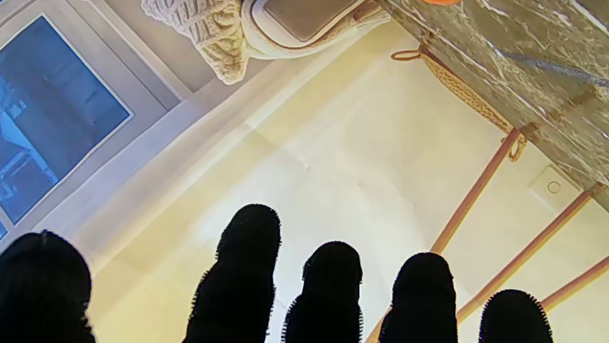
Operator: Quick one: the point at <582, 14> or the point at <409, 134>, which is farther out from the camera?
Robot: The point at <409, 134>
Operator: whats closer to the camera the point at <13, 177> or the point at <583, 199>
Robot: The point at <583, 199>
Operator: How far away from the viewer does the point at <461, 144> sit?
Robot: 511 mm
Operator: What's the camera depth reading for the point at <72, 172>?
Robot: 545 mm
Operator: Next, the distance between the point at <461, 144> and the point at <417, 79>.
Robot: 90 mm
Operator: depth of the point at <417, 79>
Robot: 537 mm
